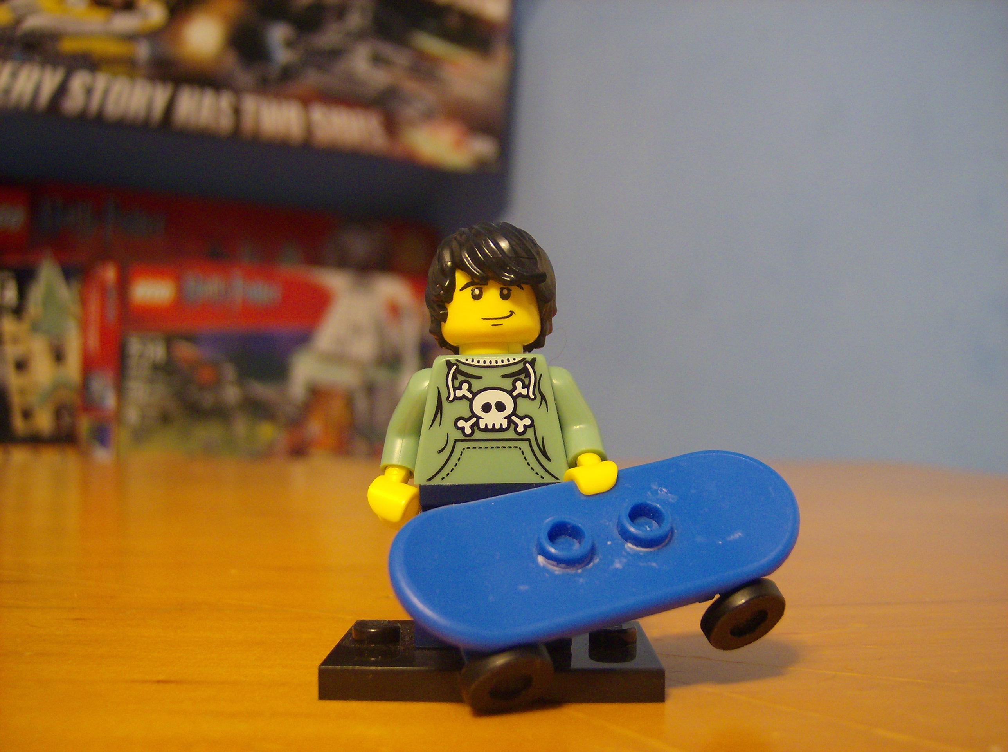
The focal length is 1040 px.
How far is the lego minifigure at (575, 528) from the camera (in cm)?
10.6
